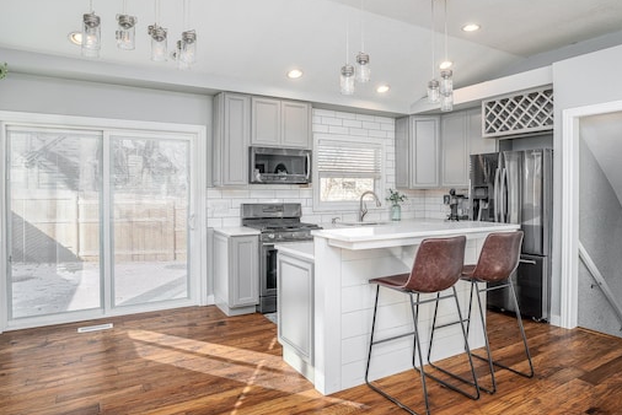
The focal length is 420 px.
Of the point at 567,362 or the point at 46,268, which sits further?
the point at 46,268

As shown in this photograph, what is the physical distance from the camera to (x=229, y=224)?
16.2ft

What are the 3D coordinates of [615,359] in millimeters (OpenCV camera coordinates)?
(2283, 1138, 3077)

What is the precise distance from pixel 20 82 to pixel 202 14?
1881 mm

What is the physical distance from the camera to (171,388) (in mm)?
2818

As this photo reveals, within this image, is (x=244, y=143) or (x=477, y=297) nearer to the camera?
(x=477, y=297)

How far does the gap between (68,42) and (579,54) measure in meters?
4.84

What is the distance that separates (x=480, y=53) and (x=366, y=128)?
1.73m

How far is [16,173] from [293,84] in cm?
284

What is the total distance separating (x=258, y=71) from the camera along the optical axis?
4417 mm

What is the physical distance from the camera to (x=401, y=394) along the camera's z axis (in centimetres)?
265

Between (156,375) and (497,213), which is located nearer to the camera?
(156,375)

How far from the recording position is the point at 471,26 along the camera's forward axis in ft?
12.5

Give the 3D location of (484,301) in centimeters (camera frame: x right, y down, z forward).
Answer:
(144, 78, 343)

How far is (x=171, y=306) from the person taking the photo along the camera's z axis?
469cm

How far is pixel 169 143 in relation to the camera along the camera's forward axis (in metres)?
4.66

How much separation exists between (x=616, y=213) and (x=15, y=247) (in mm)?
5845

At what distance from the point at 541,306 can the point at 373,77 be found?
299 cm

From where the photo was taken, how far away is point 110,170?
14.4ft

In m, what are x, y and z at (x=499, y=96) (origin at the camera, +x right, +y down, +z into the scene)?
(2.06, -1.21, 4.46)

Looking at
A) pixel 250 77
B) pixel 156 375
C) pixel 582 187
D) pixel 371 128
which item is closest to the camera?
pixel 156 375

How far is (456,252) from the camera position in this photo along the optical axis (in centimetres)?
249

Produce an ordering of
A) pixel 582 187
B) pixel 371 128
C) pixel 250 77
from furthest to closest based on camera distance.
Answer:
pixel 371 128 > pixel 250 77 > pixel 582 187
